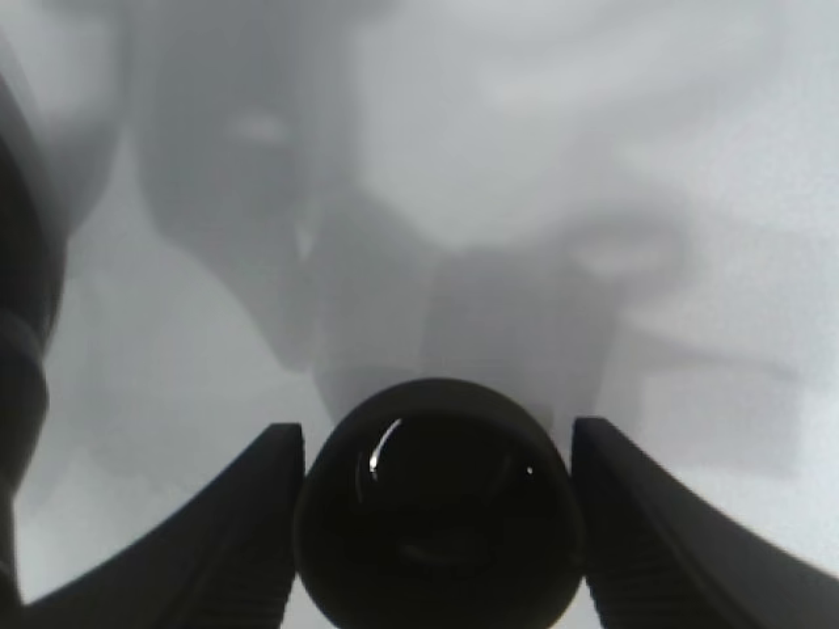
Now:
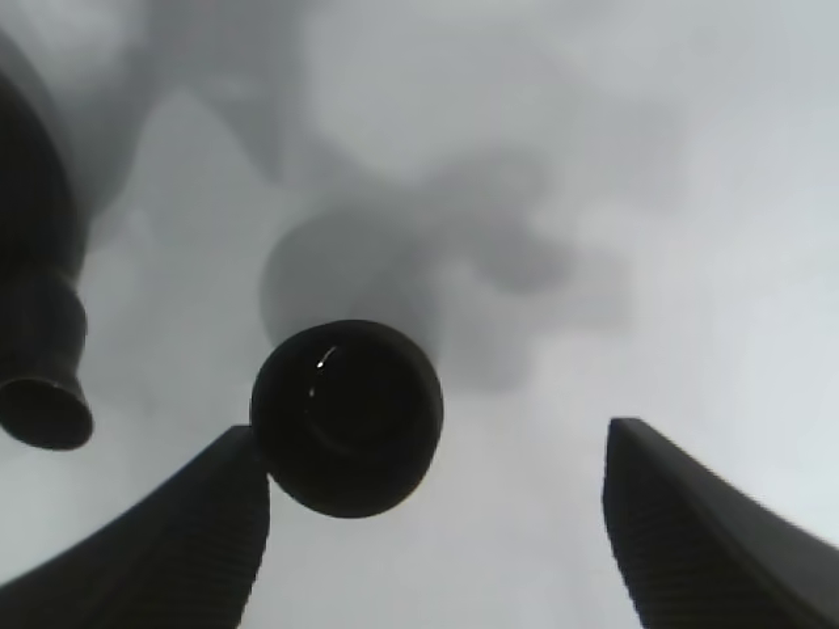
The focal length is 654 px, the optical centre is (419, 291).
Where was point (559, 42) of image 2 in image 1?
out of view
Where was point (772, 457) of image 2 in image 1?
out of view
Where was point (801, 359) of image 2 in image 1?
out of view
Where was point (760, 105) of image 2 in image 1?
out of view
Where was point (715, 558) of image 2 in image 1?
on the gripper
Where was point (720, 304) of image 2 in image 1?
out of view
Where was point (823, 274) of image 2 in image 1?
out of view
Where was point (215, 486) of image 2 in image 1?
on the gripper
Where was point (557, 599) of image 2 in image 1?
out of view
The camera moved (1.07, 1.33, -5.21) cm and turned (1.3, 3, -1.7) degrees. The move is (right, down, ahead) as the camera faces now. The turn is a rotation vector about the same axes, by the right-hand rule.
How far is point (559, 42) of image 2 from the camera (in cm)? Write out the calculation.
Match in image 1: out of view, so can't triangulate
Depth by eye ≈ 20.9 cm
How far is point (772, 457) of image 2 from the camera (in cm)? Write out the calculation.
Match in image 1: out of view, so can't triangulate
Depth by eye ≈ 21.3 cm
